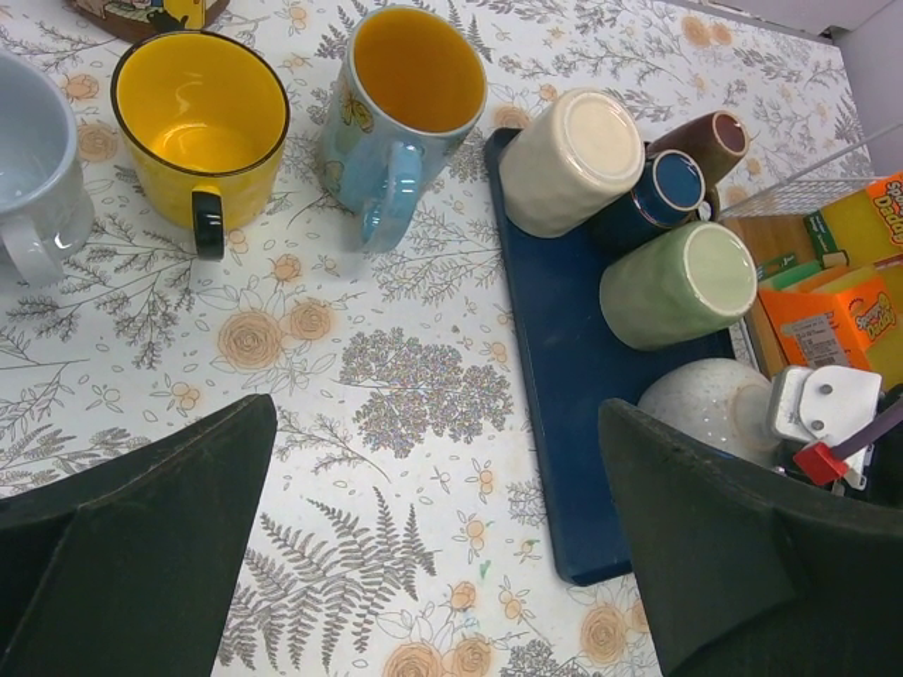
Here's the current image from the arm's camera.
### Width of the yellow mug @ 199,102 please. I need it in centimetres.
8.6 cm

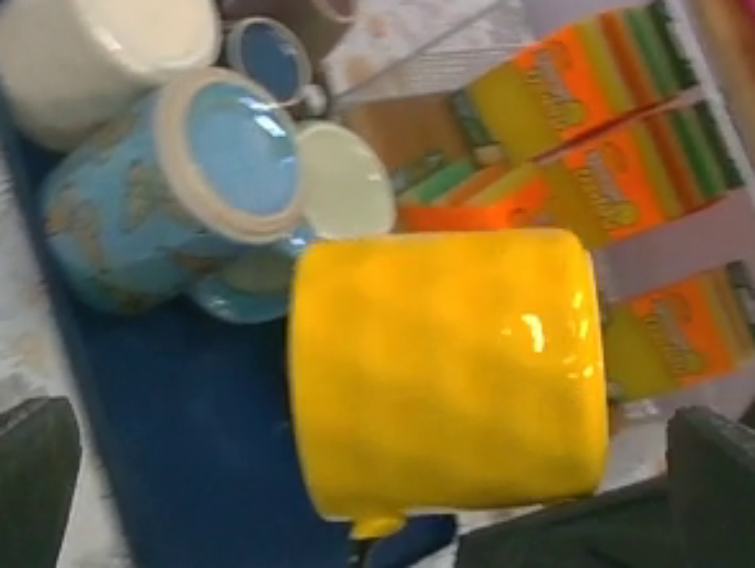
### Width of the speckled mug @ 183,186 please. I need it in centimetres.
8.4 cm

